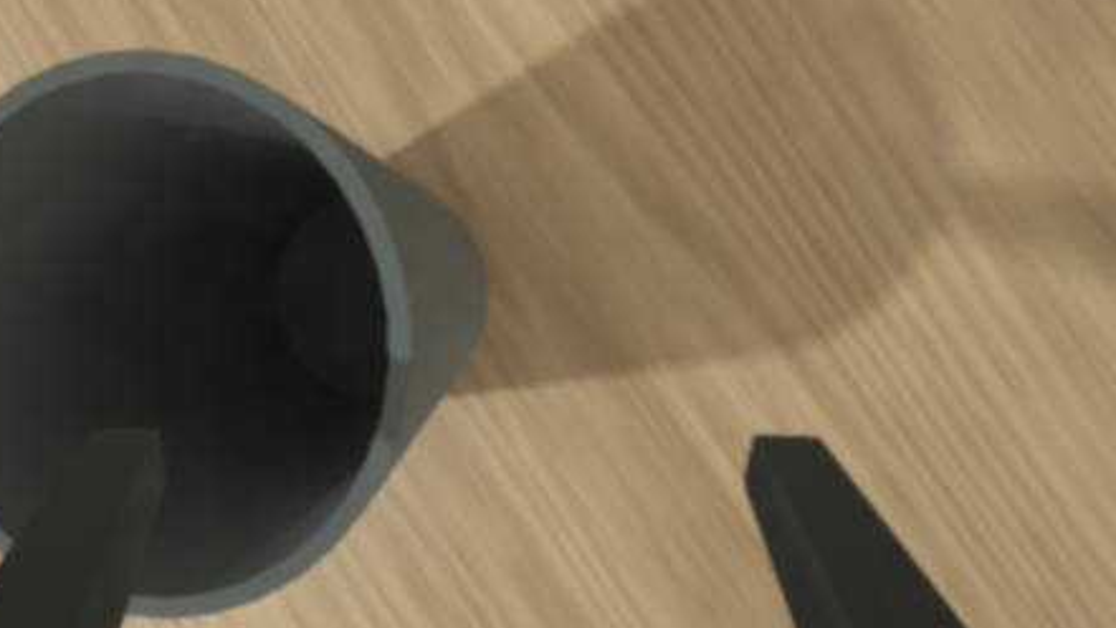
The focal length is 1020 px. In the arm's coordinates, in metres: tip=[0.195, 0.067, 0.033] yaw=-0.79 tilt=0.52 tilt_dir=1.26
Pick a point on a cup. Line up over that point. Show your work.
Cup: at (178, 315)
Spot straight below the gripper: (575, 343)
Gap right in the picture ≈ -0.078 m
Gap up in the picture ≈ 0.008 m
Picture right, in the arm's axes = (cos(yaw), sin(yaw)) = (cos(-0.79), sin(-0.79)) = (0.704, -0.710)
Picture up, in the arm's axes = (-sin(yaw), cos(yaw)) = (0.710, 0.704)
Move = gap right × picture right + gap up × picture up = -0.078 × (0.704, -0.710) + 0.008 × (0.710, 0.704) = (-0.049, 0.061) m
Target = tip + move = (0.195, 0.067) + (-0.049, 0.061) = (0.146, 0.128) m
Length of the move = √((-0.049)² + 0.061²) = 0.078 m
Already lined up (within 0.02 m)? 0.078 ≥ 0.02, so no
